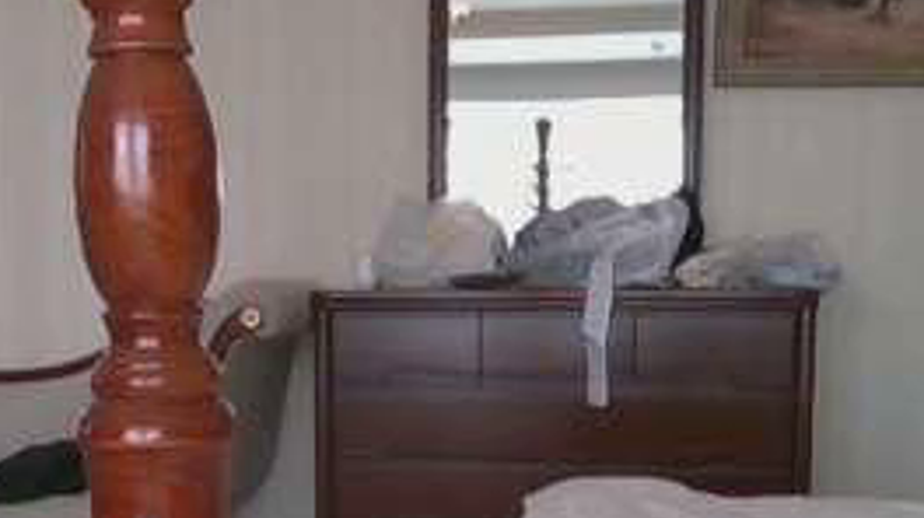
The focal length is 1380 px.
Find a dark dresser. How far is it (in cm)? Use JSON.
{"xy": [449, 393], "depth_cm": 329.3}
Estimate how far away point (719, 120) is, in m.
3.58
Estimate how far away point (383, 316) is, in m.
3.30
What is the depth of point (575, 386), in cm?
323.4
